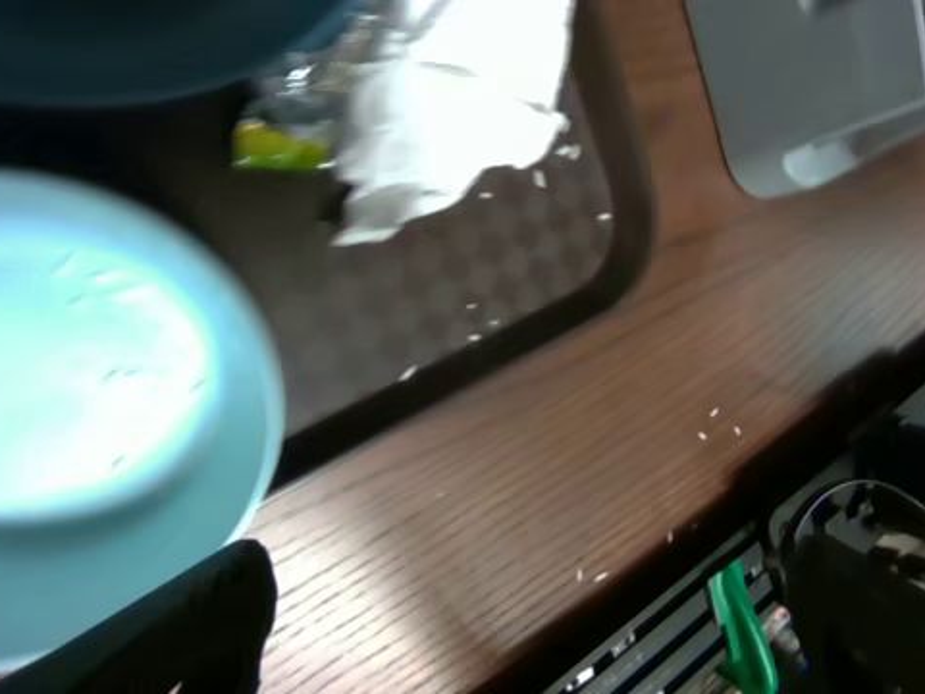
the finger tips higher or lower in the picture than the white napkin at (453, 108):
lower
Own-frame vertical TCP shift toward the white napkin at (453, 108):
up
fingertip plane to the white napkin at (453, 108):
5.8 inches
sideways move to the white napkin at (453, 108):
left: 1.0 inches
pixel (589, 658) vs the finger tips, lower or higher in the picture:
lower
